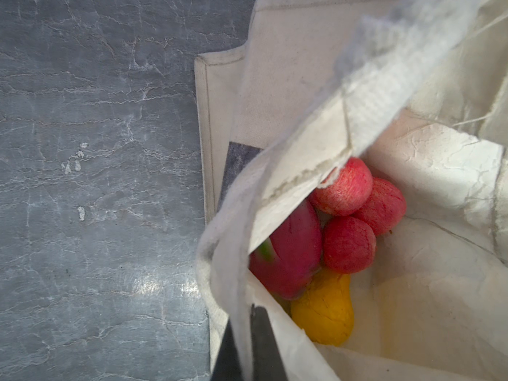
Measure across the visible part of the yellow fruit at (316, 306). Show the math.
True size ≈ 6.4 cm
Edges: (290, 306), (352, 306)
Size in the image = 352 − 290 = 62 px
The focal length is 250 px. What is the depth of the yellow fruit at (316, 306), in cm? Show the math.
Distance from the camera = focal length × true size / size in the image = 250 × 6.4 / 62 = 25.8 cm
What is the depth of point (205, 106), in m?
0.280
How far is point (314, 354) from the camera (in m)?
0.108
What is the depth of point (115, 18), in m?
0.258
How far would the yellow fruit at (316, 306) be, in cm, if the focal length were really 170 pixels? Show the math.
Distance from the camera = focal length × true size / size in the image = 170 × 6.4 / 62 = 17.5 cm
